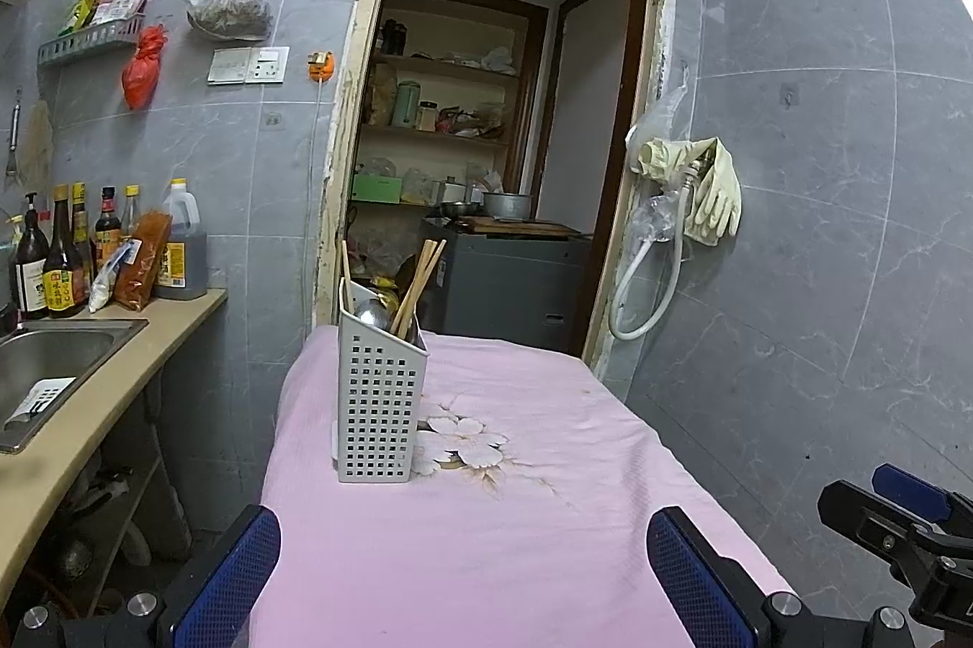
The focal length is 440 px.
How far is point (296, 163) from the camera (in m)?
0.796
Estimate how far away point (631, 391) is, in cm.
119.7
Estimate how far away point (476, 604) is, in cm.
29.8
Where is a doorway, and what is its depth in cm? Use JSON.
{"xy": [569, 45], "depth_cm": 155.1}
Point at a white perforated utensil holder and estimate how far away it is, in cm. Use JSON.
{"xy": [381, 367], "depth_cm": 35.8}
